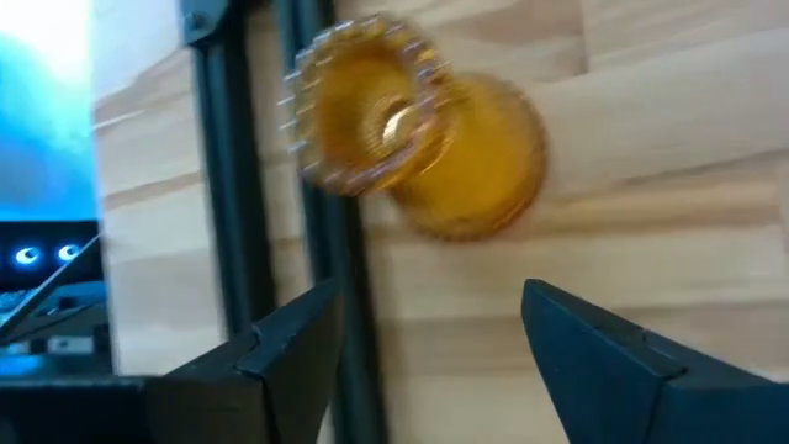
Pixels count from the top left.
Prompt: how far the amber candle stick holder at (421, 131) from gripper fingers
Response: Close to 4.6 centimeters.

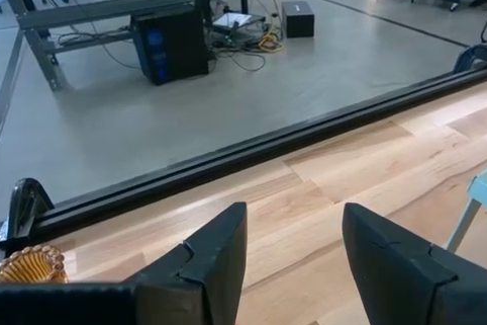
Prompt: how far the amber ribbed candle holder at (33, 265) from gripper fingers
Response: Close to 17.5 centimeters.

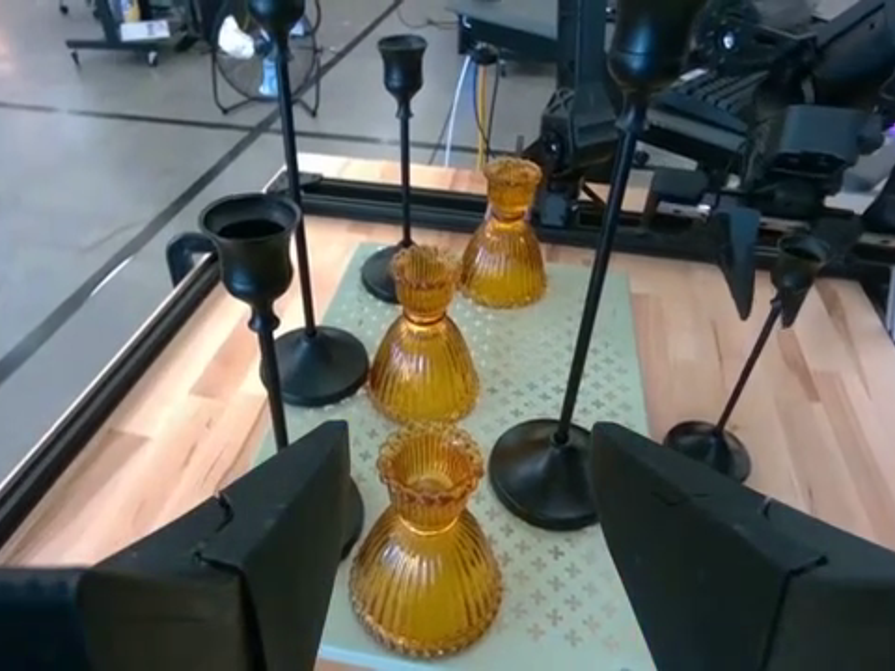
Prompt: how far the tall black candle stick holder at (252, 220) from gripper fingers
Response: Close to 12.8 centimeters.

